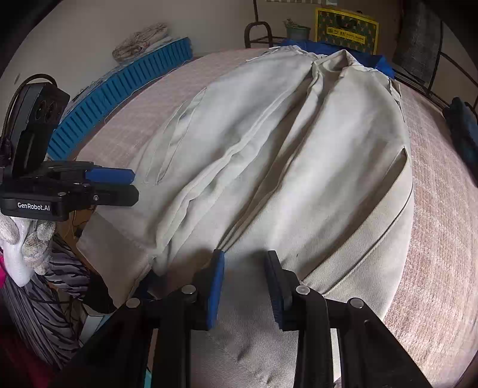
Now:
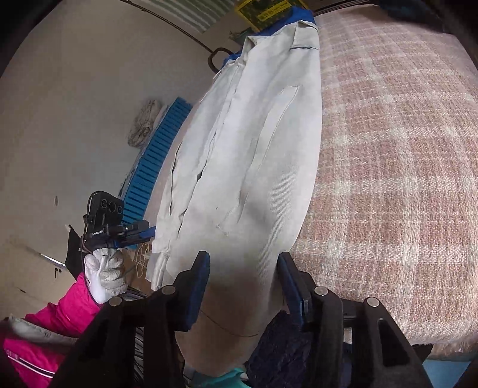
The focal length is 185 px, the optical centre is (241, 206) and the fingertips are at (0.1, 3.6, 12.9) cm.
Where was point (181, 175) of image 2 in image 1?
[192, 134]
